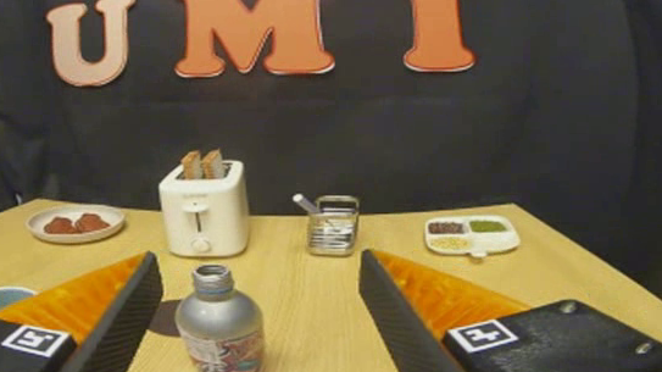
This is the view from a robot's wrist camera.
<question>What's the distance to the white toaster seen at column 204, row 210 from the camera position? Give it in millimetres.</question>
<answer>632mm.</answer>
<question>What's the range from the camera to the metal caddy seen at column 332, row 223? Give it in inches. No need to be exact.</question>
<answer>28in.</answer>
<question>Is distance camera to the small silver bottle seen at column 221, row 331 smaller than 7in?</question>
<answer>No.</answer>
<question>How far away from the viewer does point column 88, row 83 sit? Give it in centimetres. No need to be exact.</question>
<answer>89cm.</answer>
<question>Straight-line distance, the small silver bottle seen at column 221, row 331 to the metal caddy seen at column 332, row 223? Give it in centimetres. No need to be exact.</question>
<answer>41cm.</answer>
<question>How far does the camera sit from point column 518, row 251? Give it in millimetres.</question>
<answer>664mm.</answer>
